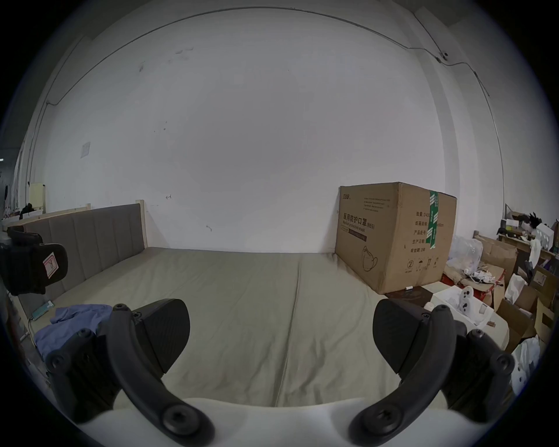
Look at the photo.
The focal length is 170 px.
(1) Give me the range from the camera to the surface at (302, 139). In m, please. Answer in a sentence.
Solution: Measured from the camera, the surface at (302, 139) is 1.06 m away.
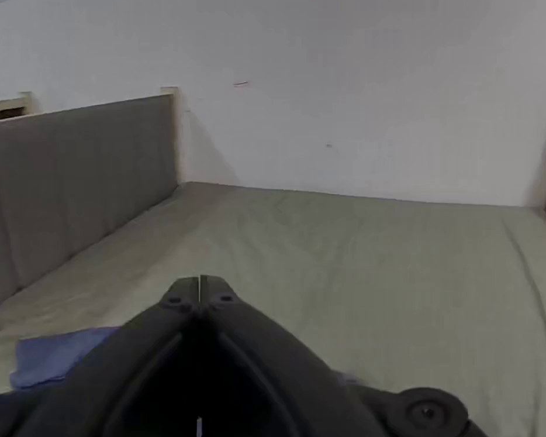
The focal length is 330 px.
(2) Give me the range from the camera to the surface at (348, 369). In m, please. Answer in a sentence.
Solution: Measured from the camera, the surface at (348, 369) is 0.50 m away.
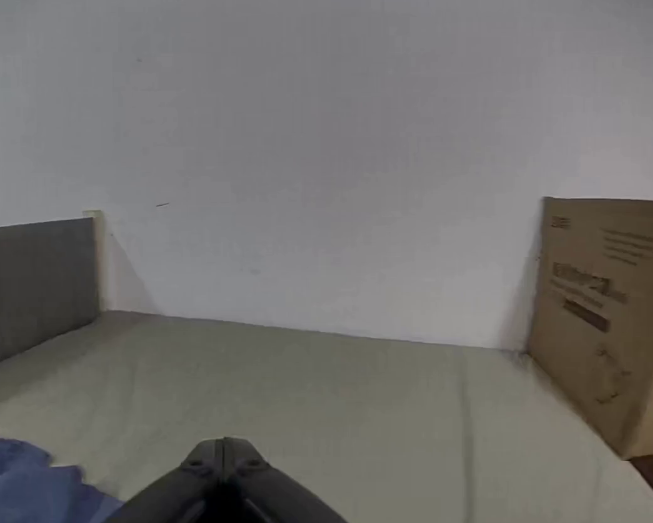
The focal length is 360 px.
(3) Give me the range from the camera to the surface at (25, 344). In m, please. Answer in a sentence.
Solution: Measured from the camera, the surface at (25, 344) is 0.71 m away.
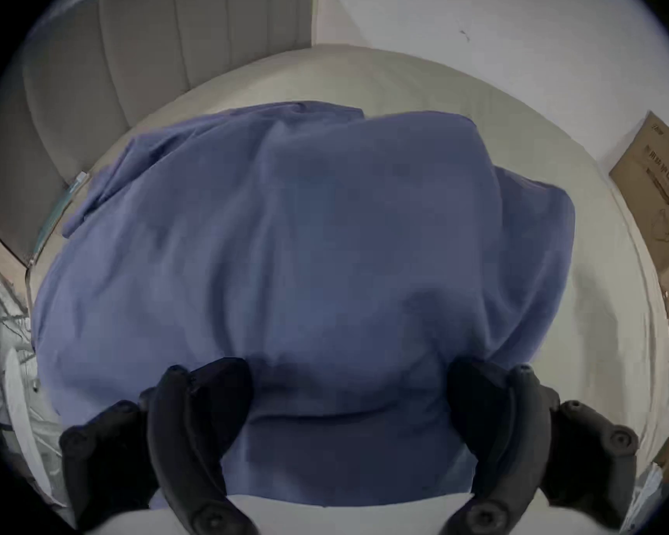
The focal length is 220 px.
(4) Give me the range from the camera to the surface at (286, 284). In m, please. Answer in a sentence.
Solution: Measured from the camera, the surface at (286, 284) is 0.10 m away.
